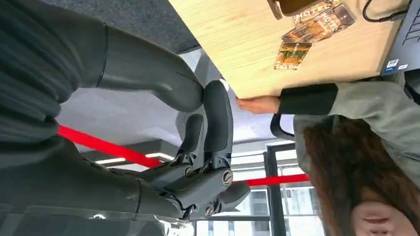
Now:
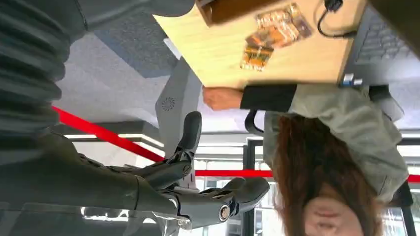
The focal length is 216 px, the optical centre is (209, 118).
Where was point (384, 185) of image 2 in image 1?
out of view
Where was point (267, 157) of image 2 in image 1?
[303, 161]
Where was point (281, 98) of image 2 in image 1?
[319, 95]
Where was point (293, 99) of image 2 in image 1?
[333, 94]
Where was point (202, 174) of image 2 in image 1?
hidden
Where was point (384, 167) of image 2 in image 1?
out of view
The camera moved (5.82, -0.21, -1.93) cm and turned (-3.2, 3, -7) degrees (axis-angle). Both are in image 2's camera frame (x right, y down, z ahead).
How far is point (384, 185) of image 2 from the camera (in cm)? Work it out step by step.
Match in image 1: out of view, so can't triangulate
Depth ≈ 53.3 cm
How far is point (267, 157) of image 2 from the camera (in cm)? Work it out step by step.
Match in image 1: (303, 161)
Lens distortion: small
Without the rotation = (303, 161) rotated by (3.2, -3, 7) degrees = (284, 158)
Disparity in x = 284 - 267 = 17 px
Pixels from centre = 284 - 209 = 75 px
Depth = (focal length × move right - pixels from centre × move ahead) / disparity = (216 × 5.82 - 75 × (-1.93)) / 17 = (1257.12 - (-144.75)) / 17 = 1401.87 / 17 = 82.5 cm
